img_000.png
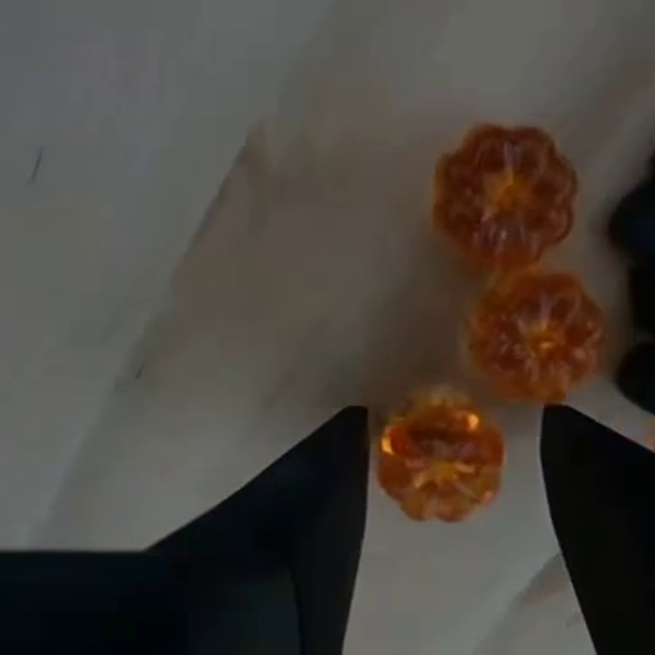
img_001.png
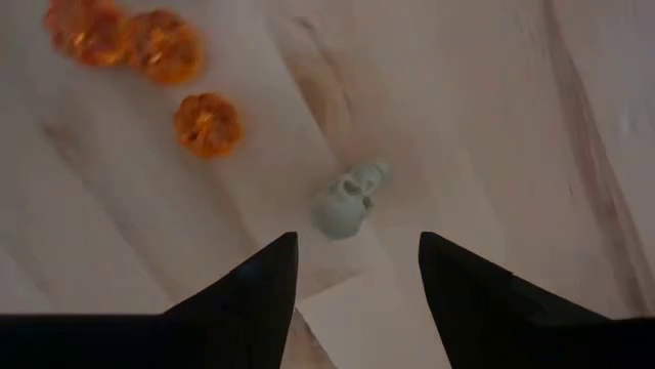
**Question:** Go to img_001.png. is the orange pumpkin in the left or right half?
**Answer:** left

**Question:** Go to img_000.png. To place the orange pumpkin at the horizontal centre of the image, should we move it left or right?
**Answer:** left

